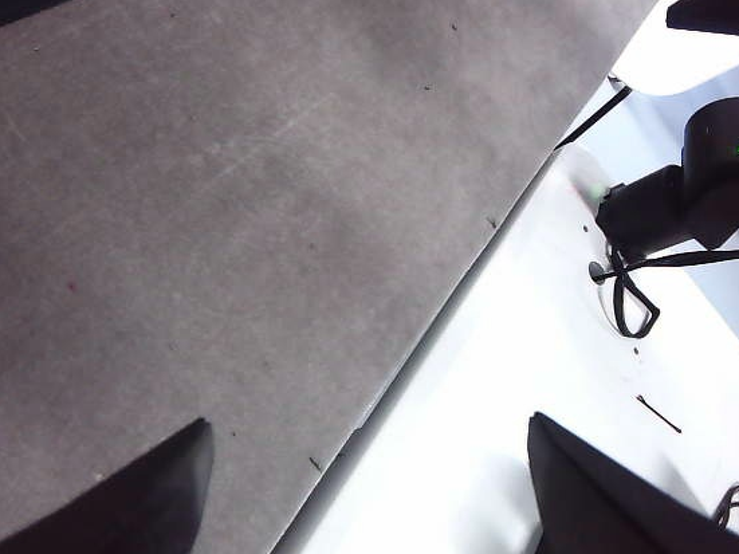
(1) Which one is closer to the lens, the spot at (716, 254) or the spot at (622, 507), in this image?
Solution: The spot at (622, 507).
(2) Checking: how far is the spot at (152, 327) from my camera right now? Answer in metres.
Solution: 0.278 meters.
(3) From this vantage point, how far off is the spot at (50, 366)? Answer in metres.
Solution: 0.250 meters.
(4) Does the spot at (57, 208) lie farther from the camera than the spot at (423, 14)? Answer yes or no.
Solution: No.
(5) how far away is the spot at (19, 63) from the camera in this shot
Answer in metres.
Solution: 0.279 meters.
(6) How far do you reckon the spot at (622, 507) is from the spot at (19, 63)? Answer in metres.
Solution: 0.303 meters.
